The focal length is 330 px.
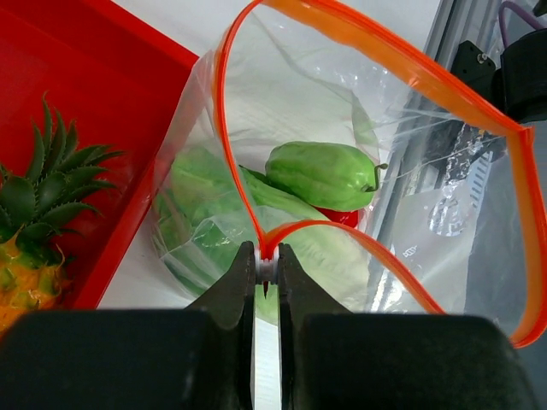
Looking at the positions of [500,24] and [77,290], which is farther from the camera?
[500,24]

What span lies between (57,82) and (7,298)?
0.188 metres

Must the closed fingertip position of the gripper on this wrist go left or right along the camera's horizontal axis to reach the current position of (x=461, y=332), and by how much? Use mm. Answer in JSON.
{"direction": "right", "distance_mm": 20}

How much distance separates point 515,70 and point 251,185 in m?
0.338

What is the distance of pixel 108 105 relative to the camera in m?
0.297

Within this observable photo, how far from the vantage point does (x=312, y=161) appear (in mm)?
218

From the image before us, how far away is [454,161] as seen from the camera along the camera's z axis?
0.452 m

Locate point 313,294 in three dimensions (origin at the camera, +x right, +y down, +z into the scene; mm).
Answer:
(10, 23, 88)

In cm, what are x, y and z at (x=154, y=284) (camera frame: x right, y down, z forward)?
(-11.0, 7.0, 30.4)

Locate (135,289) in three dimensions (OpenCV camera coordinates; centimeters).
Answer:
(-12.5, 7.4, 29.8)

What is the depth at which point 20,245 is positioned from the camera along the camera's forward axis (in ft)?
0.662

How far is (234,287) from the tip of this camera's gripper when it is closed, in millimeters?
58

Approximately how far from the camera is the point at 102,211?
279 millimetres

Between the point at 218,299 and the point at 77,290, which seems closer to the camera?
the point at 218,299

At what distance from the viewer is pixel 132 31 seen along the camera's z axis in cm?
24.0

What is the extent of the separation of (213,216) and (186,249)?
0.115 feet

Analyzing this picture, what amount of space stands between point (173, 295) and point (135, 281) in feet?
0.121

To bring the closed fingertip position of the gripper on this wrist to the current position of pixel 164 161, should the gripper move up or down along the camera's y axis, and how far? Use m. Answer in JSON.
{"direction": "up", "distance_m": 0.052}

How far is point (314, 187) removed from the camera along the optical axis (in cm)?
21.6

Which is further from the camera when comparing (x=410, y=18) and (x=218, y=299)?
(x=410, y=18)

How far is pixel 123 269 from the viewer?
0.968ft

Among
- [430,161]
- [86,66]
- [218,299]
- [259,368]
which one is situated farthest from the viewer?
[430,161]

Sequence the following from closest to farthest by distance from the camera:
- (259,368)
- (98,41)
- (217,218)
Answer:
(259,368), (217,218), (98,41)

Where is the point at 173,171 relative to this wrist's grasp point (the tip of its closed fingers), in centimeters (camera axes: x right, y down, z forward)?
(-6.5, -4.4, 7.0)

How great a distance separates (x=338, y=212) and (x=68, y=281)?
0.195 meters

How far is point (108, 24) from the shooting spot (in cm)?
24.1

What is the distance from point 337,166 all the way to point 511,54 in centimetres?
30.8
